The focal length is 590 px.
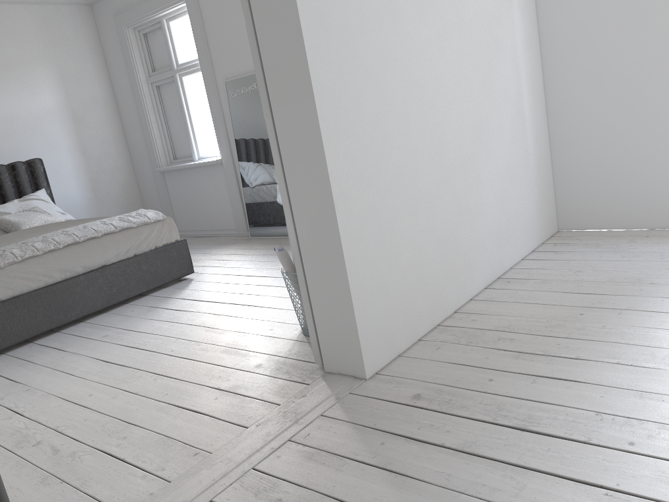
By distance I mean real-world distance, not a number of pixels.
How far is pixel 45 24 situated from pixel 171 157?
74.4 inches

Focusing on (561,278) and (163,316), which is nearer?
(561,278)

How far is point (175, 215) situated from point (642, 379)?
569 cm

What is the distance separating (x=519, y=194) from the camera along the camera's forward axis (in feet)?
11.6

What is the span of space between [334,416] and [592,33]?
2861mm

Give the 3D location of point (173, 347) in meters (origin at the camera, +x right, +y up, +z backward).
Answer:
(-0.87, -0.52, -3.16)

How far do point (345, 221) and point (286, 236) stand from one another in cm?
334

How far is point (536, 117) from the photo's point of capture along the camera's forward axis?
12.2ft

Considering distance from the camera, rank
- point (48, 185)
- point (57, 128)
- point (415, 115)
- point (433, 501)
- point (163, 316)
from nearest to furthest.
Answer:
point (433, 501) < point (415, 115) < point (163, 316) < point (48, 185) < point (57, 128)

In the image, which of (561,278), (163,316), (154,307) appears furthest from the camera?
(154,307)

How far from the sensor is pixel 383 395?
7.28 feet

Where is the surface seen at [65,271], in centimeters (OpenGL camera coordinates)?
(-179, -14, -389)

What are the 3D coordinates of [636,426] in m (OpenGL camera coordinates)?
(0.90, -0.52, -1.75)

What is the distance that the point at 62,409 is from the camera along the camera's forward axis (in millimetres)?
2636

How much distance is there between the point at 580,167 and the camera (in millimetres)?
3823

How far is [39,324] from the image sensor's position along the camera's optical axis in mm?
3764

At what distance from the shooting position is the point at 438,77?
2.79 m

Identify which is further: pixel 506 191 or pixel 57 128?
pixel 57 128

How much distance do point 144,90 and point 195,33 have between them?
46.0 inches

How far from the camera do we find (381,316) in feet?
8.01

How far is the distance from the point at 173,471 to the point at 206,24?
4.68m

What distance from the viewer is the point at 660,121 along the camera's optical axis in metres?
3.46

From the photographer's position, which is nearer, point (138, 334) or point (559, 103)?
point (138, 334)
